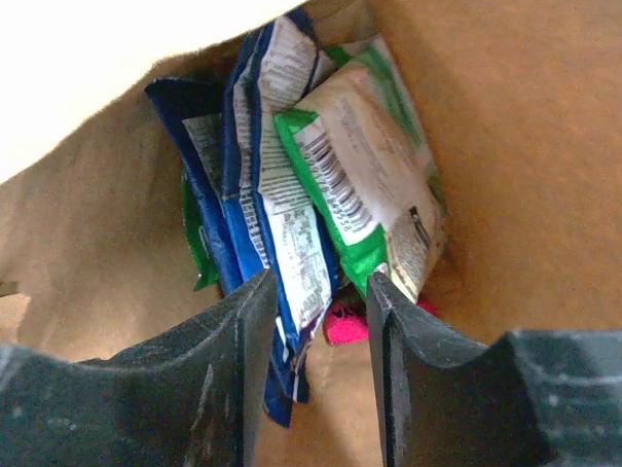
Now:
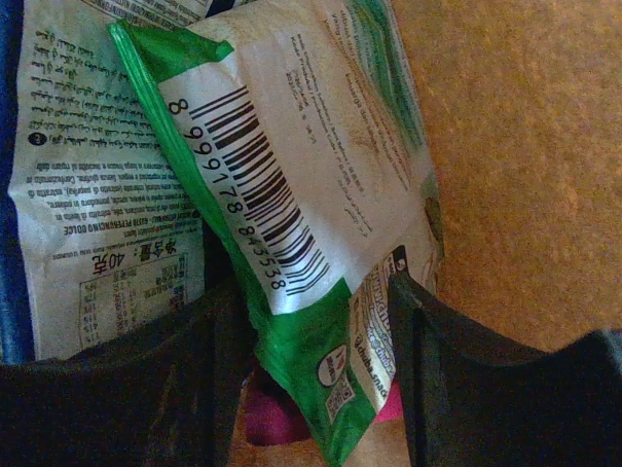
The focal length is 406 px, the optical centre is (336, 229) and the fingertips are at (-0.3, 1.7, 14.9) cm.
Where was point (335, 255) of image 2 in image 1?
[375, 211]
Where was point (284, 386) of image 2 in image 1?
[357, 287]
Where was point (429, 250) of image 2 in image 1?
[432, 209]
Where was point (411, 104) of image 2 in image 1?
[413, 118]
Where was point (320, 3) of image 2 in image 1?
[352, 76]
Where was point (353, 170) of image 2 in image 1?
[380, 164]
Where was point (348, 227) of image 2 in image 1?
[380, 196]
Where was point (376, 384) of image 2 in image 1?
[409, 291]
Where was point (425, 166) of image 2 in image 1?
[425, 156]
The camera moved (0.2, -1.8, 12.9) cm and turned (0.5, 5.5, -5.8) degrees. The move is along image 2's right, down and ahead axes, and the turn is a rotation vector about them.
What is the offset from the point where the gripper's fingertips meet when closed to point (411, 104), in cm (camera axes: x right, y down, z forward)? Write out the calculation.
Same point in image 1: (413, 118)
Lens distortion: small
With the camera's turn undone = (413, 118) rotated by (-0.5, -5.5, 5.8) degrees = (384, 130)
Disparity in x = 384 - 411 = -27 px
Pixels from centre = 384 - 336 = 48 px
Depth = (focal length × move right - pixels from centre × move ahead) / disparity = (406 × 0.2 - 48 × 12.9) / (-27) = (81.2 - 619.2) / (-27) = -538 / (-27) = 19.9 cm
Right of the camera = (x - centre x) × depth / focal length = (411 - 336) × 19.9 / 406 = 3.7 cm
Down from the camera = (y - centre y) × depth / focal length = (104 - 229) × 19.9 / 406 = -6.1 cm
From the fingertips = (right, down, depth) - fingertips = (3.7, -6.1, 19.9) - (-0.3, 1.7, 14.9) = (4.0, -7.8, 5.0) cm
Between the fingers? no
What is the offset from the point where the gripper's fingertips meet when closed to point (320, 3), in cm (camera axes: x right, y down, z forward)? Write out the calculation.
Same point in image 1: (352, 76)
Lens distortion: small
With the camera's turn undone = (352, 76) rotated by (-0.5, -5.5, 5.8) degrees = (328, 81)
Disparity in y = 81 - 3 = 78 px
Pixels from centre = 81 - 229 = -148 px
Depth = (focal length × move down - pixels from centre × move ahead) / disparity = (406 × (-1.8) - (-148) × 12.9) / 78 = (-730.8 - (-1909.2)) / 78 = 1178.4 / 78 = 15.1 cm
Right of the camera = (x - centre x) × depth / focal length = (320 - 336) × 15.1 / 406 = -0.6 cm
Down from the camera = (y - centre y) × depth / focal length = (3 - 229) × 15.1 / 406 = -8.4 cm
From the fingertips = (right, down, depth) - fingertips = (-0.6, -8.4, 15.1) - (-0.3, 1.7, 14.9) = (-0.3, -10.1, 0.2) cm
Between the fingers? no
